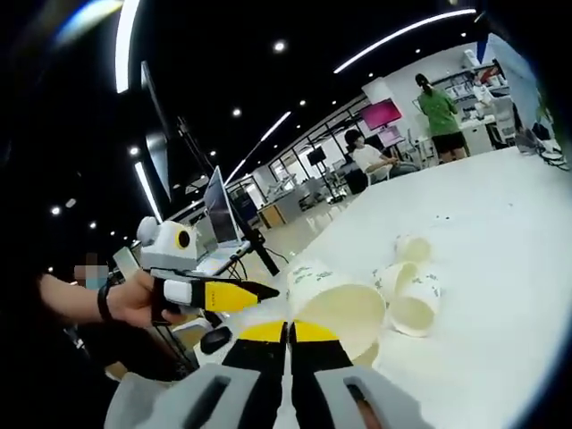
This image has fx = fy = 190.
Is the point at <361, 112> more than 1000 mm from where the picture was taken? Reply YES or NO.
YES.
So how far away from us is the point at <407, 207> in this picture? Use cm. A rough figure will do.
55 cm.
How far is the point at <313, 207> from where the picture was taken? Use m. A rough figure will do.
4.95 m.
